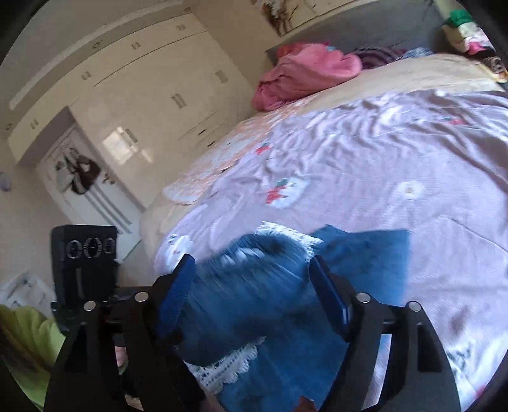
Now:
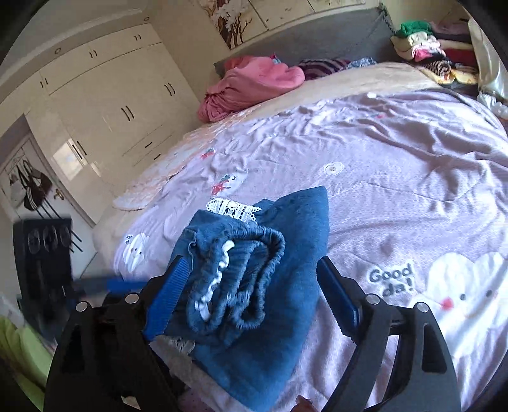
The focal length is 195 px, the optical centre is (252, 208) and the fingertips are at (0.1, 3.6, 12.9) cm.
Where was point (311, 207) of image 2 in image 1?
[391, 260]
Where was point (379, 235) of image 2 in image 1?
[454, 304]
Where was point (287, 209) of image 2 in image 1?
[358, 253]
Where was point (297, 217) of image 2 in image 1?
[371, 271]
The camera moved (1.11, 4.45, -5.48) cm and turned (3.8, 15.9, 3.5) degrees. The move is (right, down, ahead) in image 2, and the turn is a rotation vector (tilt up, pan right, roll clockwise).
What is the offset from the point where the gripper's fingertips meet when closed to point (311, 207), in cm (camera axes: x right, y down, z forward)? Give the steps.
In image 1: (391, 260)
Lens distortion: too large to triangulate
Depth ≈ 19.2 cm
Right of the camera ≈ 6.0 cm
Down from the camera ≈ -0.1 cm
From the fingertips = (right, down, depth) - fingertips = (6.0, -0.1, 19.2) - (0.1, 3.6, 12.9) = (5.9, -3.7, 6.3) cm
Between the fingers? no
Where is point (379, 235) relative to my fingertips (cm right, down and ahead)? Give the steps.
In image 1: (454, 304)
Lens distortion: too large to triangulate
Depth ≈ 16.2 cm
Right of the camera ≈ 12.6 cm
Down from the camera ≈ 2.7 cm
From the fingertips = (right, down, depth) - fingertips = (12.6, 2.7, 16.2) - (0.1, 3.6, 12.9) = (12.5, -0.9, 3.3) cm
Between the fingers? no
